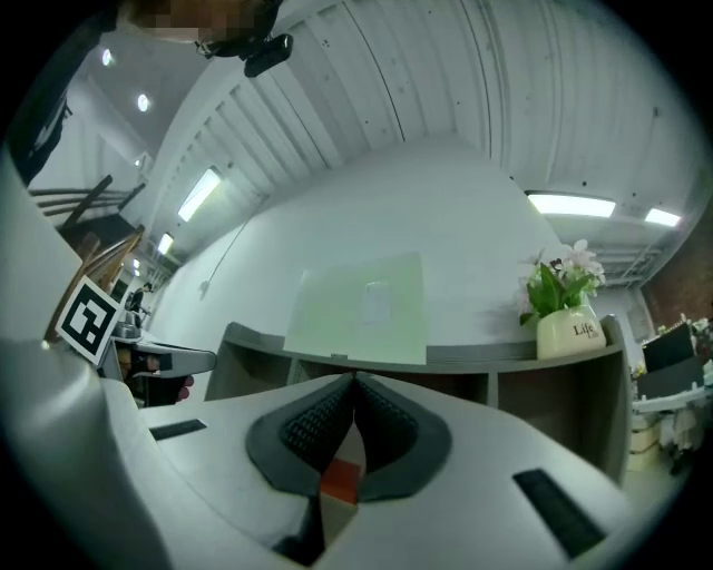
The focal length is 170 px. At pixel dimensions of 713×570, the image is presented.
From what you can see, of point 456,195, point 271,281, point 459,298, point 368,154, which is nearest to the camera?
point 459,298

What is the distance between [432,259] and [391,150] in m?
1.17

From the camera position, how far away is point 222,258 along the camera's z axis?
1.24 meters

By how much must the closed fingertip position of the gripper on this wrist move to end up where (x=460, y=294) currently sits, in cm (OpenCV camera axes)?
(25.6, -2.9, 25.8)

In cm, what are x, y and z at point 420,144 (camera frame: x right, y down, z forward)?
(48.1, -105.6, 100.2)

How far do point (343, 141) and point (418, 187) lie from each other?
106.2cm

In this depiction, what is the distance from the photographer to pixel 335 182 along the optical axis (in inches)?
42.47

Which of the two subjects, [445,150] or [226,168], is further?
[226,168]

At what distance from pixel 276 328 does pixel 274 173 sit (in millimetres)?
1768

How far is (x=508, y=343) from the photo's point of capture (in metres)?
0.26

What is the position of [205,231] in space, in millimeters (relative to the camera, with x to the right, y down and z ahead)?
(-2603, -925, 2254)

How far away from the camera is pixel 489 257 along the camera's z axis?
1.235ft

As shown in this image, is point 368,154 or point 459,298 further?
point 368,154

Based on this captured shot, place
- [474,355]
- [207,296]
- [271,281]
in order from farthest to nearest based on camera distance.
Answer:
1. [207,296]
2. [271,281]
3. [474,355]

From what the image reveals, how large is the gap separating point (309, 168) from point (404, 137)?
0.95 meters

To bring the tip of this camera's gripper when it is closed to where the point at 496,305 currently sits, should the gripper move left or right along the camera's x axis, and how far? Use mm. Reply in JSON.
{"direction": "right", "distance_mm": 321}

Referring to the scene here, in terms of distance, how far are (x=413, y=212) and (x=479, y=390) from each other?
0.59 metres

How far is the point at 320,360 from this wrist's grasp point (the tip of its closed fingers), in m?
0.19

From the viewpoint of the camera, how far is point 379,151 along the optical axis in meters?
1.17

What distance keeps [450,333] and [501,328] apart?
0.11 m

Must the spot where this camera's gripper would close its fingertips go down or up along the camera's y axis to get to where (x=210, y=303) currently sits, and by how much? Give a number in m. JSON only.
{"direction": "down", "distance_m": 0.070}

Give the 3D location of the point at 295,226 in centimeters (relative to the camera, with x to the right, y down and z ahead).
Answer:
(-35.3, -33.8, 91.8)

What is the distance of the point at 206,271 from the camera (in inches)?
51.09

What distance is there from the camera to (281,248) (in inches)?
33.05

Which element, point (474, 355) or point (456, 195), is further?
point (456, 195)

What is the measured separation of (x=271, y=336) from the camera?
527mm

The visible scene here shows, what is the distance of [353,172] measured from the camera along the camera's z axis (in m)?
1.07
